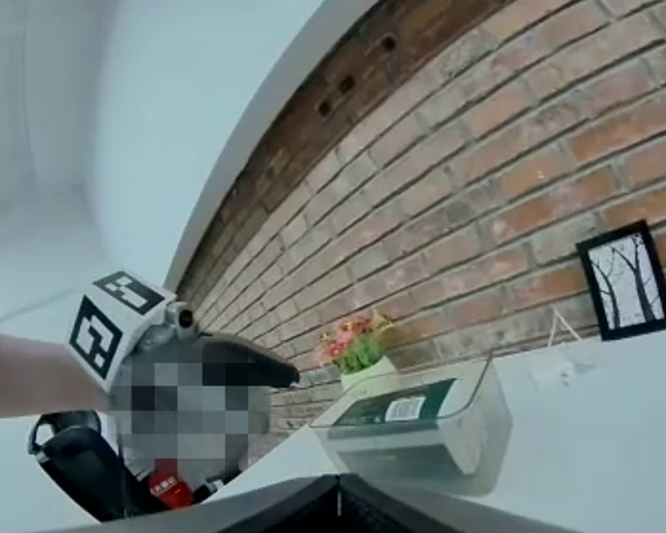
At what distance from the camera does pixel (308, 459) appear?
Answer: around 42.1 cm
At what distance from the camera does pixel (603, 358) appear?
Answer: around 28.4 cm
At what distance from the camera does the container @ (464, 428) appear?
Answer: around 19.4 cm
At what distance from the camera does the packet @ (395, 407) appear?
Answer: around 27.1 cm
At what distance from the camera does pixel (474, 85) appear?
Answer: around 43.5 cm
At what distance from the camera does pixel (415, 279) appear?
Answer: around 57.9 cm
